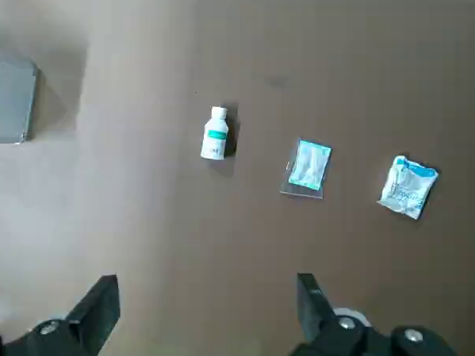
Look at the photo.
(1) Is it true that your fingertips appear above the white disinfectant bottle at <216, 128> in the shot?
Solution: no
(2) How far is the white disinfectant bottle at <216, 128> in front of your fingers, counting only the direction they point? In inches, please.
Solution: 17.1 in
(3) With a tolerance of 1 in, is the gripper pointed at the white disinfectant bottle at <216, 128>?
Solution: no
